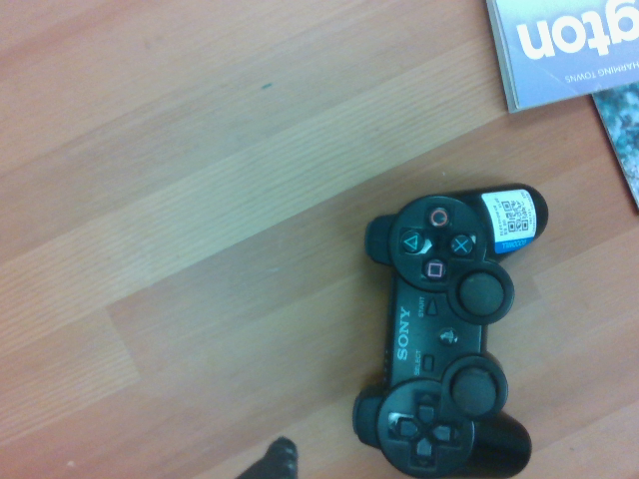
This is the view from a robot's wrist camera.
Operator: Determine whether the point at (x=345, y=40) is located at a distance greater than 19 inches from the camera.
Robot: no
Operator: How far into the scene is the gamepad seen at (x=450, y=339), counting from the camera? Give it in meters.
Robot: Close to 0.273 meters.
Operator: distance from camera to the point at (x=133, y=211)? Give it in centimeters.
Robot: Looks like 31.3 centimeters.
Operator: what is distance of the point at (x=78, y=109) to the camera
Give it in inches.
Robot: Roughly 12.3 inches from the viewpoint.
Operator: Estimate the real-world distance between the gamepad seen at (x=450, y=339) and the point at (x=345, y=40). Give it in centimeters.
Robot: approx 16.2 centimeters
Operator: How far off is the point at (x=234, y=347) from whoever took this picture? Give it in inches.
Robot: It's roughly 12.4 inches from the lens.
